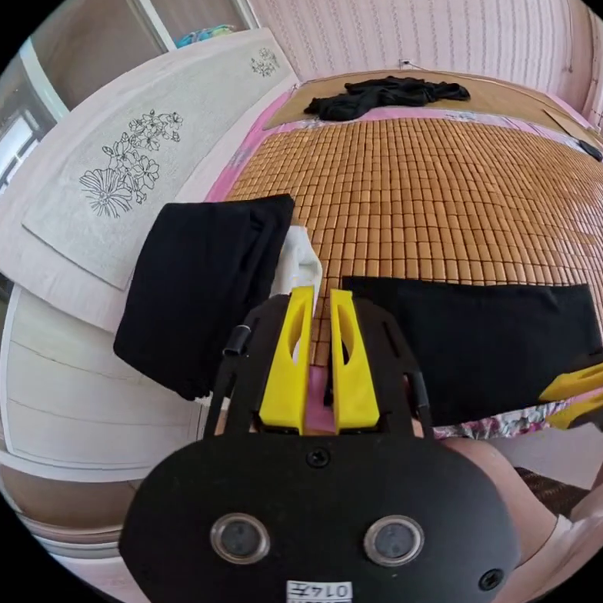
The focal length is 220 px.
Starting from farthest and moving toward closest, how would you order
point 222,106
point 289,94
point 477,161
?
point 289,94, point 222,106, point 477,161

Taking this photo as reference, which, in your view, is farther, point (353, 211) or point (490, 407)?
point (353, 211)

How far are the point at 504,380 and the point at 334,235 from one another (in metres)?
0.448

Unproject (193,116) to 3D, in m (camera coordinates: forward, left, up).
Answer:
(0.585, 0.436, 0.684)

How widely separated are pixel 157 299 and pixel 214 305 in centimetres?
10.8

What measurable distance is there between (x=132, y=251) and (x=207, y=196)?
37.3 cm

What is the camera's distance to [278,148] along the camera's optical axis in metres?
0.742

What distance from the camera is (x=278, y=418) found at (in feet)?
0.209

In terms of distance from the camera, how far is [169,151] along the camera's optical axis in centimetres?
54.9

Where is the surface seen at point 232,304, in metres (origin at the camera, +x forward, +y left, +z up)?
(0.272, 0.088, -0.005)

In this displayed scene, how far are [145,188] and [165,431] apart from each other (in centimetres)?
101.5

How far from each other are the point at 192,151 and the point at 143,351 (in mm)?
730

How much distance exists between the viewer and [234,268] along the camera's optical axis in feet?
0.925

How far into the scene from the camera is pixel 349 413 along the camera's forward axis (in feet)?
0.209

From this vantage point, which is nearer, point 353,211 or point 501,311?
point 501,311

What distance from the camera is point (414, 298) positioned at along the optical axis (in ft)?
1.117

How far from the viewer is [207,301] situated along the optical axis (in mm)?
275

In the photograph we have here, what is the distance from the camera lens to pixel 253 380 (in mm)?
75

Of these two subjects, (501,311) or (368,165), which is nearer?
(501,311)

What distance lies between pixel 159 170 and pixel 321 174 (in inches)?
20.66

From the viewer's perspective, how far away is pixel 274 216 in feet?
1.125

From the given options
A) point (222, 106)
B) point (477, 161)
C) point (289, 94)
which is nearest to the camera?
point (477, 161)

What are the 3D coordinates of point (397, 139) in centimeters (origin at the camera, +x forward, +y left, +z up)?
(55.7, -31.1, 54.3)
